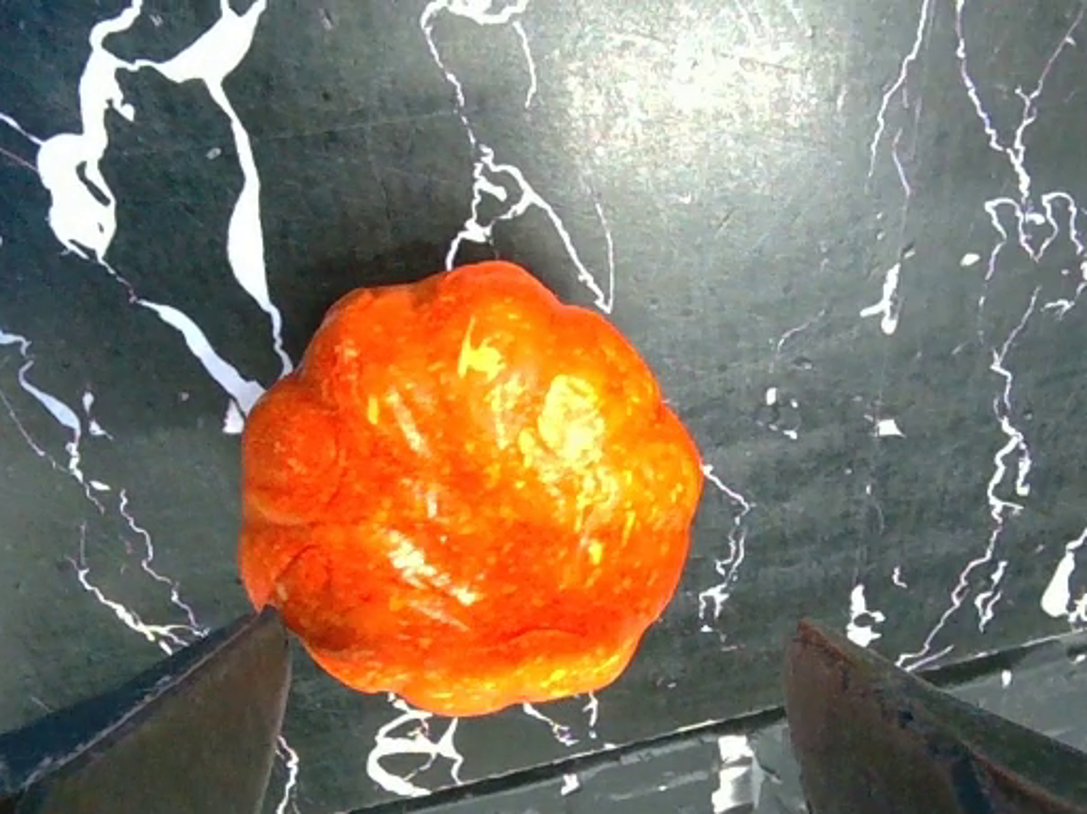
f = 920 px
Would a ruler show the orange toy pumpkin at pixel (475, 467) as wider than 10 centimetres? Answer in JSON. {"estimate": false}
